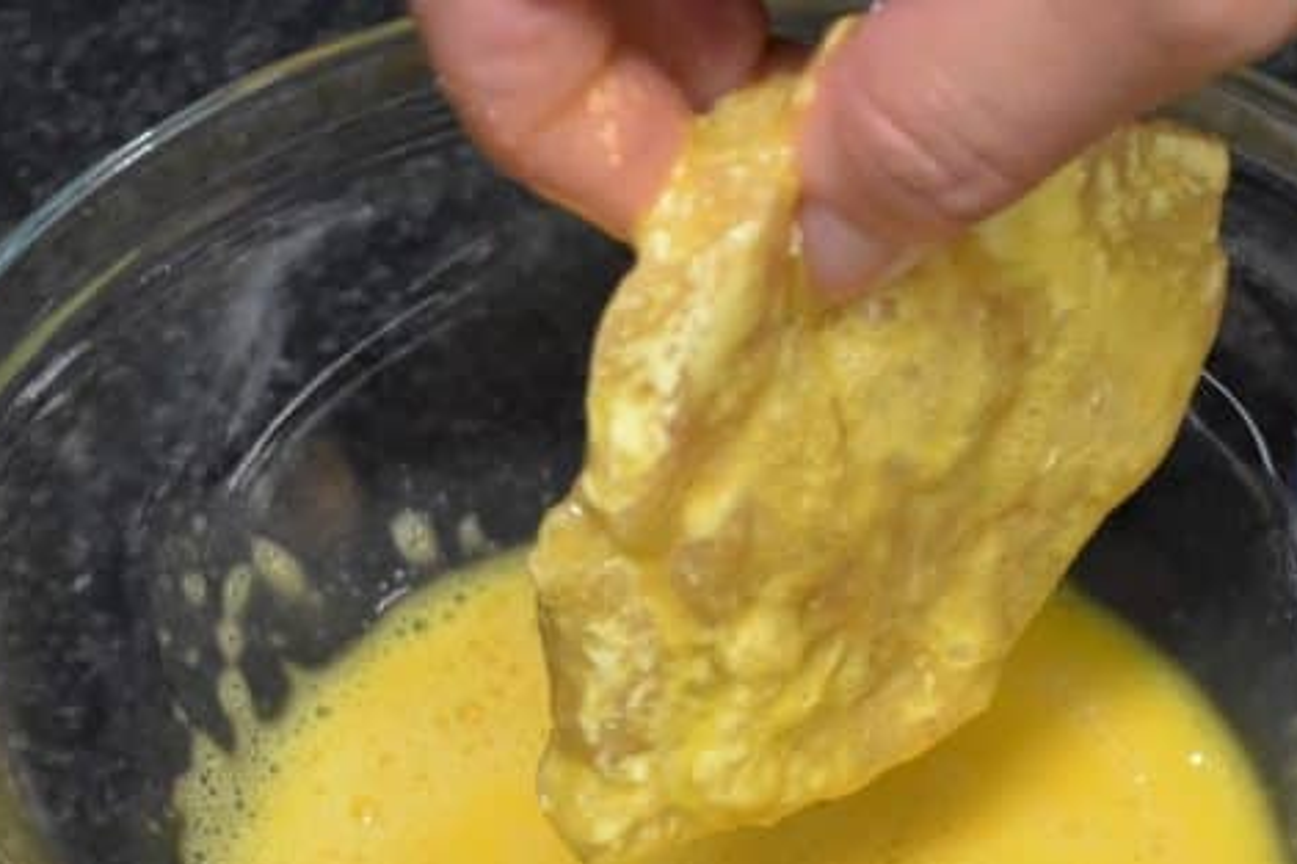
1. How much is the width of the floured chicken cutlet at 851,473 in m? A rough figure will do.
A gripper closing on the floured chicken cutlet at 851,473 needs an opening of about 0.07 m.
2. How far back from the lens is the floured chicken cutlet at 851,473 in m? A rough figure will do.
From the lens, the floured chicken cutlet at 851,473 is about 0.69 m away.
